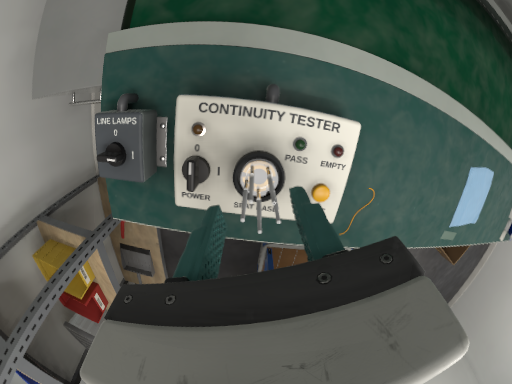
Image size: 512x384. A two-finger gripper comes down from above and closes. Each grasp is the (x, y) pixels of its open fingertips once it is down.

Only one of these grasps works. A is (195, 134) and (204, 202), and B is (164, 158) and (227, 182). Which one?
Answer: A

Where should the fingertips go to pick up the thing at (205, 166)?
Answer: [[182, 169], [218, 171]]

